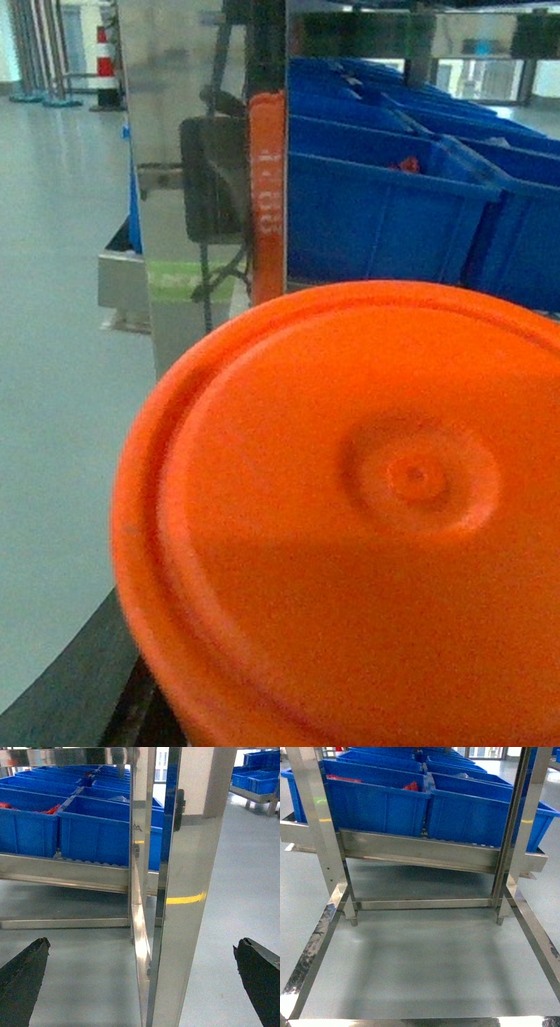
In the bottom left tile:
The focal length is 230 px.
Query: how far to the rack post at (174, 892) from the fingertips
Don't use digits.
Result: Five inches
